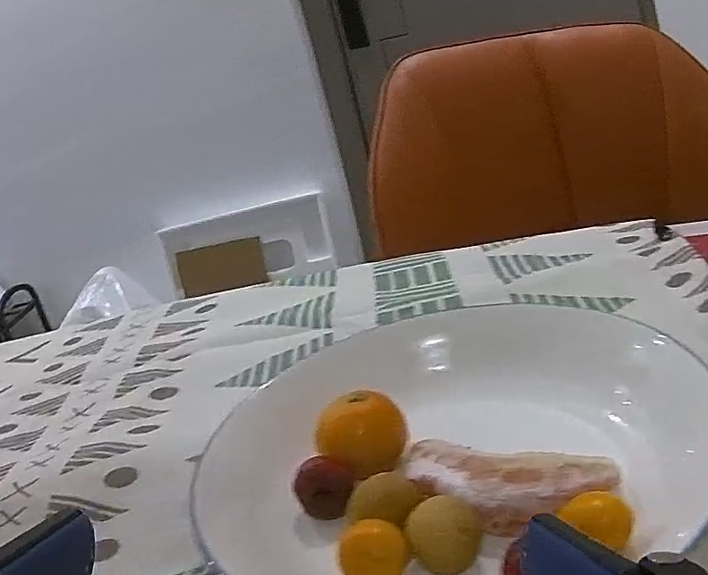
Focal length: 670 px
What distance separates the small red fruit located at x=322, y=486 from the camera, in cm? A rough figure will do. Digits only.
25

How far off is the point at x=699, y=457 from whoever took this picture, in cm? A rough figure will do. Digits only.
20

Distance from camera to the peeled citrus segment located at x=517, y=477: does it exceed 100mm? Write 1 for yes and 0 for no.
1

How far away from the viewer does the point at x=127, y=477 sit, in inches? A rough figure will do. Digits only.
12

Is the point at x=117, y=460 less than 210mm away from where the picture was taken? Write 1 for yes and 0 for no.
0

